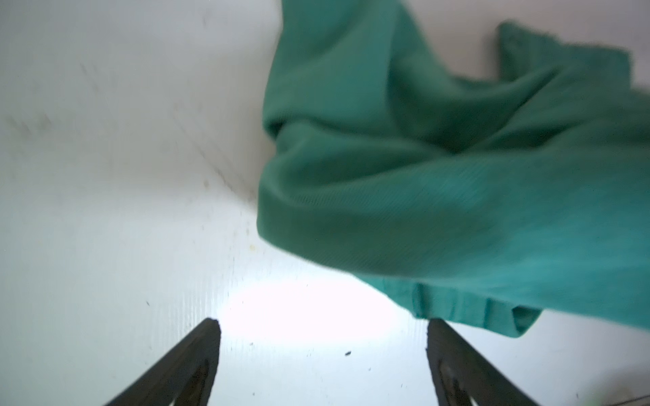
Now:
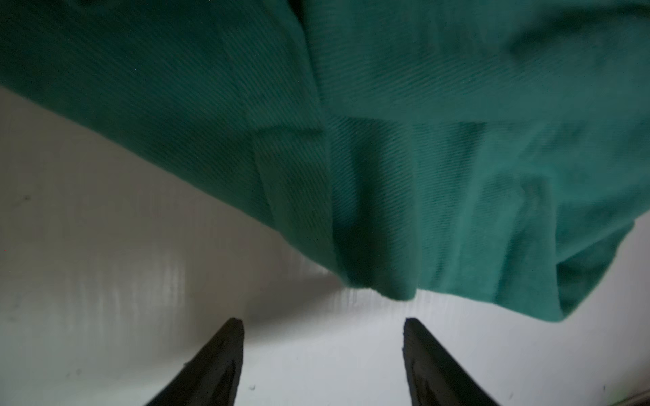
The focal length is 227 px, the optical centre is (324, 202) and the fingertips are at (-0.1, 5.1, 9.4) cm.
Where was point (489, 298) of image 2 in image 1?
[480, 325]
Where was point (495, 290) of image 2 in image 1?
[483, 321]
